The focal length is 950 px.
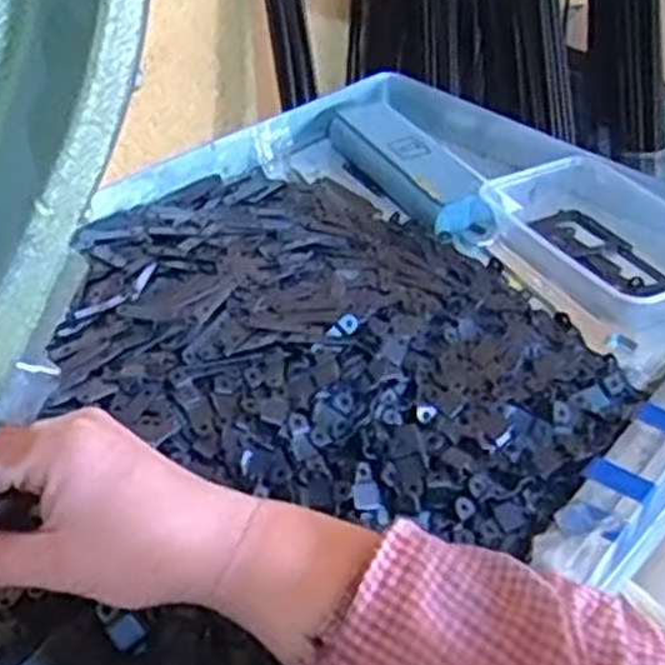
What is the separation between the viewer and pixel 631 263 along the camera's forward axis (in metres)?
0.676

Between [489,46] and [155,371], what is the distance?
1273 mm

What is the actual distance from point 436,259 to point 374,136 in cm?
13.8

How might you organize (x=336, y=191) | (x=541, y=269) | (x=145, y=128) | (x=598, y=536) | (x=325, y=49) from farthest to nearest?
(x=325, y=49)
(x=145, y=128)
(x=336, y=191)
(x=541, y=269)
(x=598, y=536)

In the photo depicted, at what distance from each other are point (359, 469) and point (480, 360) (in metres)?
0.125

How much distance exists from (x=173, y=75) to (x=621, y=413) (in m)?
1.215

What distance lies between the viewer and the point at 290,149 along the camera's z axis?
75.0 cm

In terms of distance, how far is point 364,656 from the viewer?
1.145ft

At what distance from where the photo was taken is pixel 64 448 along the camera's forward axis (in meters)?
0.357

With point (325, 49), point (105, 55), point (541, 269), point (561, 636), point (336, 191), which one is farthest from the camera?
point (325, 49)

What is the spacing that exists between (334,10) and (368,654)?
5.427ft

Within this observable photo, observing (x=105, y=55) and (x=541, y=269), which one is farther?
(x=541, y=269)

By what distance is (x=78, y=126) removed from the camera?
240 millimetres

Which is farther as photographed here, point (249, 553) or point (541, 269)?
point (541, 269)

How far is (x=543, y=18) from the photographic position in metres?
1.535

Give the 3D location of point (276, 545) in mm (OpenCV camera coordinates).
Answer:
(-21, 82, 368)

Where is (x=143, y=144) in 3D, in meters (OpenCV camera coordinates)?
(-0.328, -0.327, 1.629)

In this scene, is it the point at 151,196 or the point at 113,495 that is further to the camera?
the point at 151,196

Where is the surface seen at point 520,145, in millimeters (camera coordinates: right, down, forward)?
(150, -150, 759)

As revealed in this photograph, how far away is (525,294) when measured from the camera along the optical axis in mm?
634

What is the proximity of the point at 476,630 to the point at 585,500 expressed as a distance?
0.140m

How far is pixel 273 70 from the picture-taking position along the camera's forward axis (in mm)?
1623

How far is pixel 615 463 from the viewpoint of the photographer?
0.499 m
